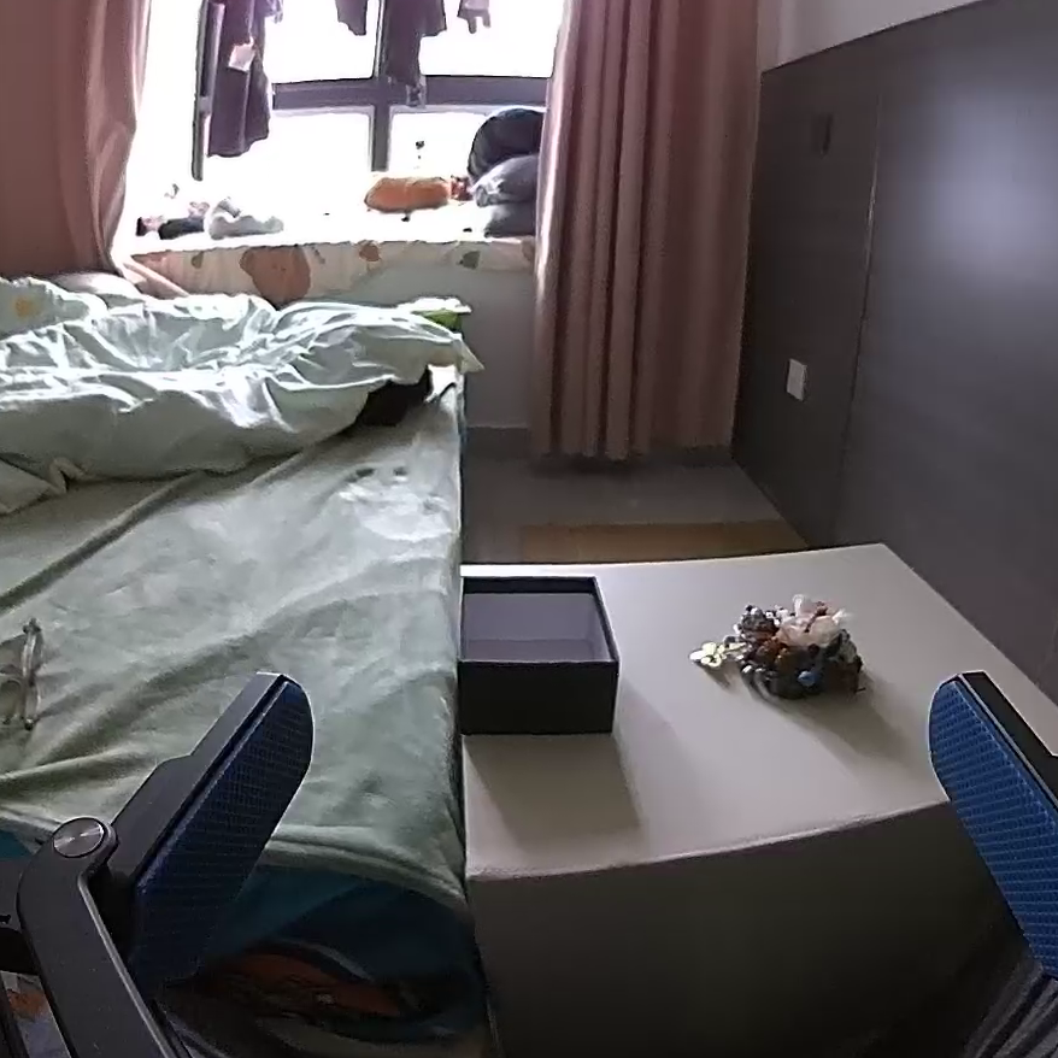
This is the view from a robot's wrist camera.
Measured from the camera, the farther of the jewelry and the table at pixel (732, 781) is the jewelry.
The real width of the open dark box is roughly four inches.
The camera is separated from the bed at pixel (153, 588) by twenty-two inches.
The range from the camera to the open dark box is seventeen inches.
